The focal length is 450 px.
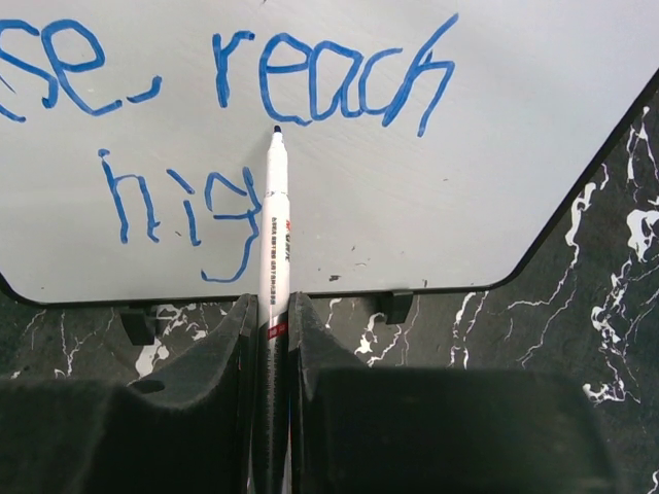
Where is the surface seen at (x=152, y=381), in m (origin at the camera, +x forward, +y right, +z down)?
(0.077, -0.032, 0.024)

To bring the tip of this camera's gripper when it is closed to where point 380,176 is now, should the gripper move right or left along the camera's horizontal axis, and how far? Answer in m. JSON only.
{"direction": "right", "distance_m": 0.042}

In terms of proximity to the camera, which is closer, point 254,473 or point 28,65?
point 254,473

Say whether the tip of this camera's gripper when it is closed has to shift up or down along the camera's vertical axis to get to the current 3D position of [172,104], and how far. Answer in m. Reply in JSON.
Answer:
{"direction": "up", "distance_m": 0.072}

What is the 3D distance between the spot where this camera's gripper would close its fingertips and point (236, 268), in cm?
10.0

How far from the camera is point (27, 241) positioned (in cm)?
20.3

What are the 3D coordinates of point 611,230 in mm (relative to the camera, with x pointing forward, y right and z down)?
(350, 212, -13)

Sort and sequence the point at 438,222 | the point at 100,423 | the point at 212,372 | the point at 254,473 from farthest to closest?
1. the point at 438,222
2. the point at 254,473
3. the point at 212,372
4. the point at 100,423

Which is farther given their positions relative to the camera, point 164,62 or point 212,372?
point 164,62

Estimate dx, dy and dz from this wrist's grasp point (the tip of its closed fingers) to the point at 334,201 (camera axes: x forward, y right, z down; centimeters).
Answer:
(6.5, 2.1, -4.1)

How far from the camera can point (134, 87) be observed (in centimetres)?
15.5

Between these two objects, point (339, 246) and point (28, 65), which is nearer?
point (28, 65)

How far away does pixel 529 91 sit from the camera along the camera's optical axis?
0.181 meters

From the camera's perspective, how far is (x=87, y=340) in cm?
26.6

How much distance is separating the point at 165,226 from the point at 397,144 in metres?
0.115

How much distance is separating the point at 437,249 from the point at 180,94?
15.8 cm

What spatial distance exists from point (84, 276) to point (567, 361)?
0.328 meters

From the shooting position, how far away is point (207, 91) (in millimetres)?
160

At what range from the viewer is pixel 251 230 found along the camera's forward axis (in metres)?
0.221

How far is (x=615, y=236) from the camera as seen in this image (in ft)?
1.150

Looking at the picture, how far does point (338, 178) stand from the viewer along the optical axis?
0.664 feet

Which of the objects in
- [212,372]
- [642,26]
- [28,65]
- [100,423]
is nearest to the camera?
[100,423]

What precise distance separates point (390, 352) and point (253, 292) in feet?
0.353

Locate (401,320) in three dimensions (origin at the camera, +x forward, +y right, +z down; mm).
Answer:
(290, 45, 47)

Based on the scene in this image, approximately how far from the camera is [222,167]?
18.8 centimetres

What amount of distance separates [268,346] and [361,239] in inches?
4.61

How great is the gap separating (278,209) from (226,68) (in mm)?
54
